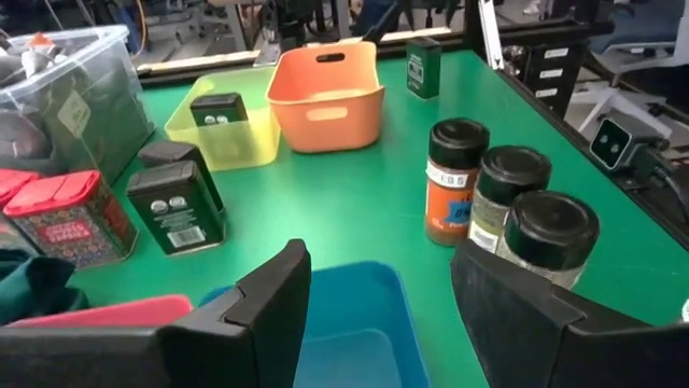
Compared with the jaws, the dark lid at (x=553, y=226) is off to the right.
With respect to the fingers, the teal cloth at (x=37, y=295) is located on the left.
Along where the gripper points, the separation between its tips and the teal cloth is 10.9 cm.
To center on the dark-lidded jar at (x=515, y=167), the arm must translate right.
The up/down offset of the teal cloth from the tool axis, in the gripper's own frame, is 9.3 cm down.
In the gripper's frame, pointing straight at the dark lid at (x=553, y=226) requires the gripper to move down.
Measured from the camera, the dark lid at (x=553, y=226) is 18.0 cm away.
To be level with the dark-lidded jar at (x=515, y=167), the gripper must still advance 12.0 cm.
